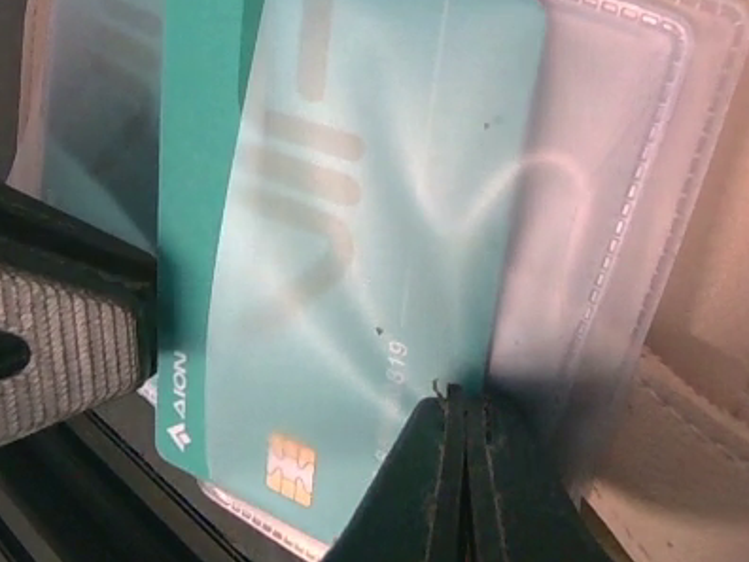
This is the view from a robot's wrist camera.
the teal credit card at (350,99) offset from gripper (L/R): 15 millimetres left
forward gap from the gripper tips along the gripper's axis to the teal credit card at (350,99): 19 millimetres
